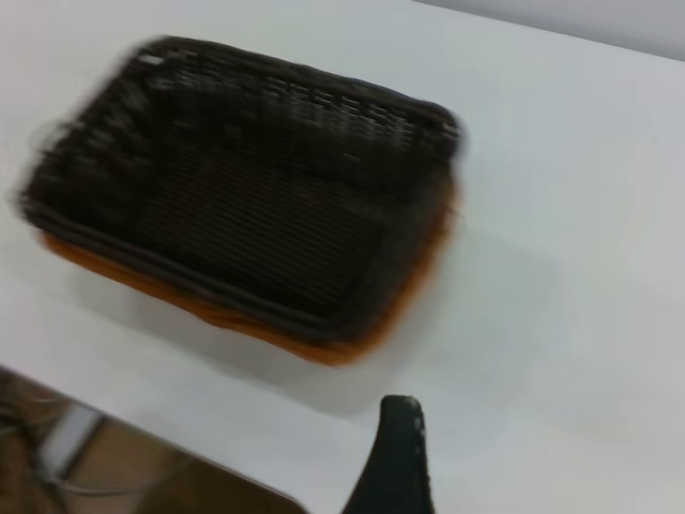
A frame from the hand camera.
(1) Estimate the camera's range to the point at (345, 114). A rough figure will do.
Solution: The point at (345, 114) sits about 0.53 m away.
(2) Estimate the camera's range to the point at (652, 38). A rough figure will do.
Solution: The point at (652, 38) sits about 0.69 m away.
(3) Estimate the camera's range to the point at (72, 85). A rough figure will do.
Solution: The point at (72, 85) sits about 0.72 m away.
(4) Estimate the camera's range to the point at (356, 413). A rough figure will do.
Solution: The point at (356, 413) sits about 0.50 m away.
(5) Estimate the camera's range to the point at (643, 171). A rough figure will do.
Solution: The point at (643, 171) sits about 0.60 m away.
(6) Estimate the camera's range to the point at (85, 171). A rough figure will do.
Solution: The point at (85, 171) sits about 0.54 m away.
